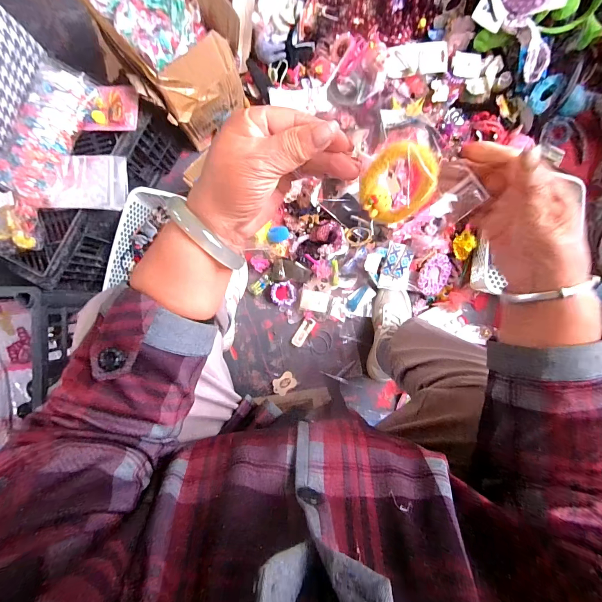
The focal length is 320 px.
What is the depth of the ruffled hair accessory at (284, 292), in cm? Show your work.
Edge pixels: (269, 294), (296, 294)
Physical size ≈ 6.3 cm
Apparent size = 296 - 269 = 27 px
Distance from the camera = focal length * physical size / apparent size = 320 * 6.3 / 27 = 74.7 cm
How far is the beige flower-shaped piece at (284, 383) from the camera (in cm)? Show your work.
Edge pixels: (273, 393), (295, 378)
Physical size ≈ 6.5 cm
Apparent size = sqrt((295 - 273)^2 + (393 - 378)^2) = 27 px
Distance from the camera = focal length * physical size / apparent size = 320 * 6.5 / 27 = 77.0 cm
